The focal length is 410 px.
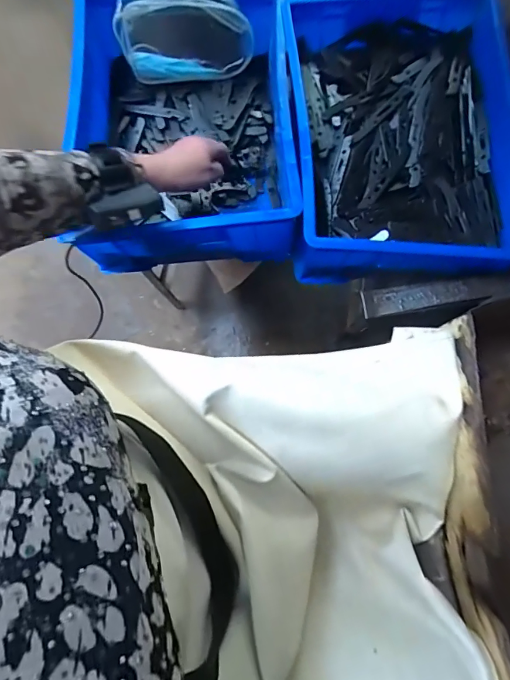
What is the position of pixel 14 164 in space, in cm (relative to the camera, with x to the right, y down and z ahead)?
(-20.4, -15.0, 33.8)

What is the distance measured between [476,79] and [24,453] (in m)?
0.709

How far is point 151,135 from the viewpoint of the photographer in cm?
61.9

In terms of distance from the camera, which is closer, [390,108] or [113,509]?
[113,509]

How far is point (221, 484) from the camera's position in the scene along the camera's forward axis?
14.48 inches

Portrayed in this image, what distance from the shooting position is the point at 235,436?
0.360 metres

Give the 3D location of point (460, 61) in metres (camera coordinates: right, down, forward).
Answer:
(0.307, -0.417, 0.560)

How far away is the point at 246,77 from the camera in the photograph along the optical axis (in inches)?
25.30

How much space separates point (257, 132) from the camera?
642 millimetres

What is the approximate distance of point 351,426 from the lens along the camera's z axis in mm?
366

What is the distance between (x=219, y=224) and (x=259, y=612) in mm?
381

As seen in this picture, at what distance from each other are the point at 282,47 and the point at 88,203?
40.3 cm

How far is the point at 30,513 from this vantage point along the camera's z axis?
172 mm

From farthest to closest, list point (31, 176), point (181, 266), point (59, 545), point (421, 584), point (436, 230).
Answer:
point (181, 266), point (436, 230), point (421, 584), point (31, 176), point (59, 545)

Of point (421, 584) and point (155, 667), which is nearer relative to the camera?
point (155, 667)

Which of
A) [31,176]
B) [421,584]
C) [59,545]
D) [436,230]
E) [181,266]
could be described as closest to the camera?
[59,545]

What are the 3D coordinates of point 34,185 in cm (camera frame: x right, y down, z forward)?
(-19.5, -13.8, 35.3)

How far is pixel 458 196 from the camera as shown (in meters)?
0.559

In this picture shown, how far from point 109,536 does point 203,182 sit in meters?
0.435

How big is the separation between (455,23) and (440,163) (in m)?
0.231

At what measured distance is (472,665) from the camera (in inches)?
14.20

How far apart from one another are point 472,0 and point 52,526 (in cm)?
79.2

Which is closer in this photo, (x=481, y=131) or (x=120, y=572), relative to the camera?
(x=120, y=572)
